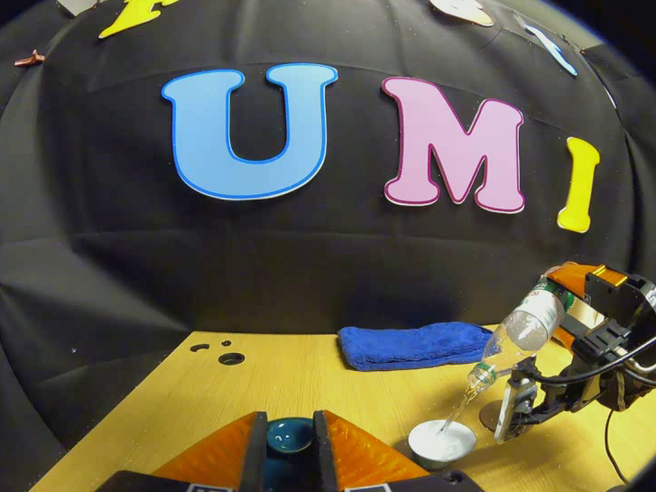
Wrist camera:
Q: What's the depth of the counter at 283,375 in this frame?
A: Somewhere near 0.464 metres.
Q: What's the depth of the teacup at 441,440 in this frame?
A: Somewhere near 0.230 metres.
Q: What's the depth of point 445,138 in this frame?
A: Somewhere near 0.527 metres.
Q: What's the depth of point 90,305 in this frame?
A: Somewhere near 0.472 metres.
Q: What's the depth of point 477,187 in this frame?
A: Somewhere near 0.558 metres.
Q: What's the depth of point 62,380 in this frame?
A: Somewhere near 0.369 metres.
